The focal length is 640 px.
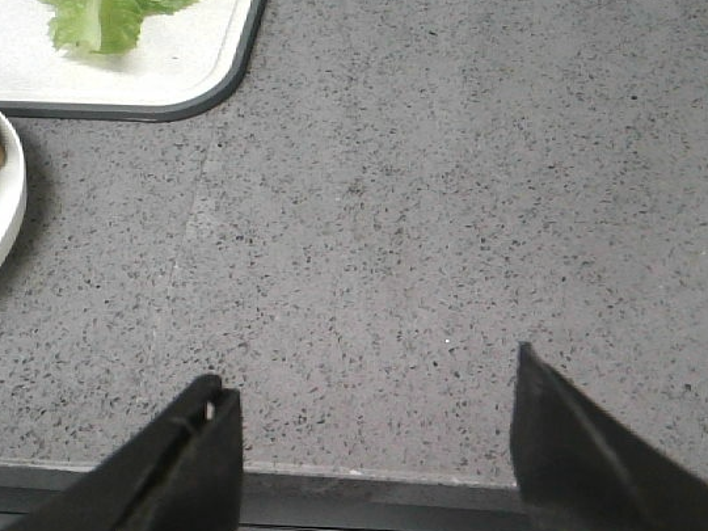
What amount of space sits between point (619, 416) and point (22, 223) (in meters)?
0.298

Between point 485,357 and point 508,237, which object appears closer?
point 485,357

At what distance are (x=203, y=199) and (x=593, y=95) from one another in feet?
0.734

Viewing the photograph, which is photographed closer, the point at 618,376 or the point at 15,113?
the point at 618,376

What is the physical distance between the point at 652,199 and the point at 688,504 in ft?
0.917

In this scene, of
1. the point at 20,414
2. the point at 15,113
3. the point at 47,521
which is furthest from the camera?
the point at 15,113

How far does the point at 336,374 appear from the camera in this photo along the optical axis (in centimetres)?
28.0

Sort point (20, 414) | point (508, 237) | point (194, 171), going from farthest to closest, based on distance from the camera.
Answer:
point (194, 171) > point (508, 237) > point (20, 414)

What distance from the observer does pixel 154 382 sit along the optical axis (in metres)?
0.284

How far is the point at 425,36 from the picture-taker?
1.305 ft

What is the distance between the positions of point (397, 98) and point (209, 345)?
178mm

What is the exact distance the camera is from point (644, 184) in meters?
0.326

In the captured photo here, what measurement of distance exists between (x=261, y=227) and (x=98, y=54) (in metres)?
0.171

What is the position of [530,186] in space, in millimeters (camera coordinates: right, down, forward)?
(90, -40, 329)

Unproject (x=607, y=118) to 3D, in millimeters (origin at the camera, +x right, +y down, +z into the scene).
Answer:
(139, -80, 351)

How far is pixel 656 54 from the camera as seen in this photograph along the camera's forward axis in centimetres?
37.7

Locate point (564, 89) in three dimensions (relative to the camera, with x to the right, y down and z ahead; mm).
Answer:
(120, -100, 366)

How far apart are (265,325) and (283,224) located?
5.7 centimetres

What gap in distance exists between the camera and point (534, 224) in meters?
0.317

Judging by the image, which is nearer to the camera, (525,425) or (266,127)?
(525,425)

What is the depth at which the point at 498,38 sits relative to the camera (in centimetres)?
39.3

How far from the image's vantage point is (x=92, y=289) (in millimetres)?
312

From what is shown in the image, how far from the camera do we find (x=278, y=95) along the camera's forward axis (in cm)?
37.7
